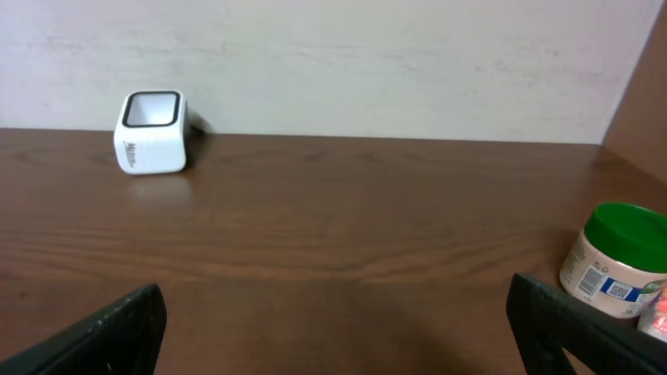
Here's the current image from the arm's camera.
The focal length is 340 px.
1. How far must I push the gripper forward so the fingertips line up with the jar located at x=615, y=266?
About 0.147 metres along the axis.
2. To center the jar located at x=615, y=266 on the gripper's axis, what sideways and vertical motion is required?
It's 0.227 metres right and 0.098 metres down in the gripper's frame.
